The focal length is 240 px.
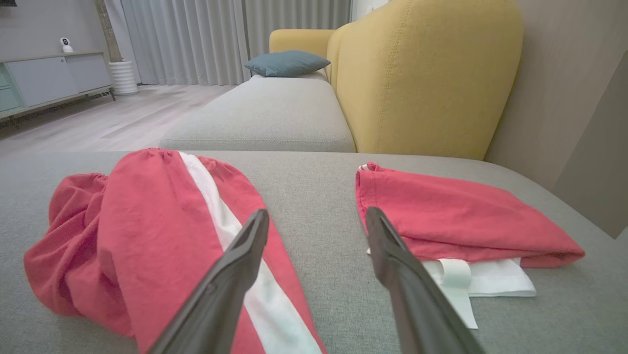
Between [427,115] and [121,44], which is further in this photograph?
[121,44]

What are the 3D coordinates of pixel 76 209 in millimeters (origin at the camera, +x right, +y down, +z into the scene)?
(-198, 11, 194)

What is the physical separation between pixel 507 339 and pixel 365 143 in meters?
0.533

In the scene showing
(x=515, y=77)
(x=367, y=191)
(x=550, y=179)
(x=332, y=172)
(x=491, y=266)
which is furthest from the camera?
(x=515, y=77)

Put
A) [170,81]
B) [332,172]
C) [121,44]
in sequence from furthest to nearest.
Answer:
[170,81]
[121,44]
[332,172]

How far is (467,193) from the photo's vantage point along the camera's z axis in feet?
0.901

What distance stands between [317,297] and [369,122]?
51.2 cm

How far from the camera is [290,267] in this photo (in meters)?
0.209

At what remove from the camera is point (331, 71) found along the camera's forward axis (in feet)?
5.443

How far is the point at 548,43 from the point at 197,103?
9.068ft

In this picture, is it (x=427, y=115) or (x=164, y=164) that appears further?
(x=427, y=115)

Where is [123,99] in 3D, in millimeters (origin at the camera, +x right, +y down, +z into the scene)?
(-2204, -1125, 2716)

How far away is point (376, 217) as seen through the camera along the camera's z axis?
0.096m

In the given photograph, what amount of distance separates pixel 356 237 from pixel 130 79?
3.781m

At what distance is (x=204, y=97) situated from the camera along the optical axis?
9.198ft

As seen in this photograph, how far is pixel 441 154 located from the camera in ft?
1.947

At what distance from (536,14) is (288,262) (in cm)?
69.8

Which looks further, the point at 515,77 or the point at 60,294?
the point at 515,77

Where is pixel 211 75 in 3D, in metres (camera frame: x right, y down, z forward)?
(-1.519, -1.792, 3.542)

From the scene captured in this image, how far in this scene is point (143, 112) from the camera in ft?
7.113

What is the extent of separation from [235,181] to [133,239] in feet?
0.445

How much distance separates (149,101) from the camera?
102.77 inches

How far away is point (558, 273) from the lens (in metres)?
0.226
